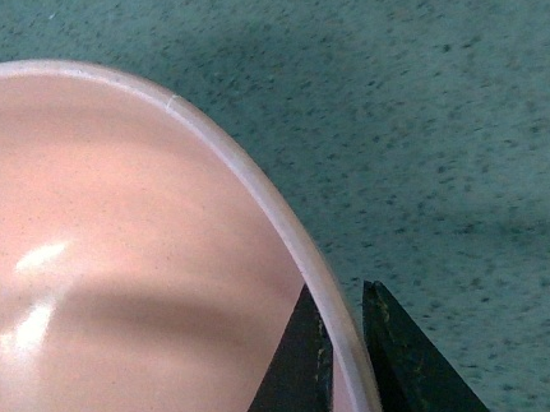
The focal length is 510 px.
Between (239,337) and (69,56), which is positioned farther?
(69,56)

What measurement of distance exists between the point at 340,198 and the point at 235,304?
0.076 meters

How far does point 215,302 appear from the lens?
0.129 meters

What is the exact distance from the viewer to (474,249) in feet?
0.566

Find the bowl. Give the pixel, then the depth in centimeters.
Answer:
(69,290), 14.1 centimeters

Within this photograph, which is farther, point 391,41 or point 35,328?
point 391,41

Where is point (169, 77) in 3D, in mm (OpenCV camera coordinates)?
(-46, -56, 219)

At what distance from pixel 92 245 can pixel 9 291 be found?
1.09 inches

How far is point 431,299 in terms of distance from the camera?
0.173 m

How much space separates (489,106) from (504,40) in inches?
1.08

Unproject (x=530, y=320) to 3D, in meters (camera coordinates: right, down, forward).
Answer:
(0.083, 0.037, 0.164)

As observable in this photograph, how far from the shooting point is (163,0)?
0.229 metres

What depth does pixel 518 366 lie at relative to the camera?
6.38 inches

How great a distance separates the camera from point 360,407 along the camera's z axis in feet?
0.240

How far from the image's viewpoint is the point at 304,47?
205 millimetres

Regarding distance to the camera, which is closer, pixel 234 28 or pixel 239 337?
pixel 239 337

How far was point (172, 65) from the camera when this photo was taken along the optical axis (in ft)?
0.721

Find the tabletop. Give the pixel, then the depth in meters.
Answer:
(489,59), 0.185 meters
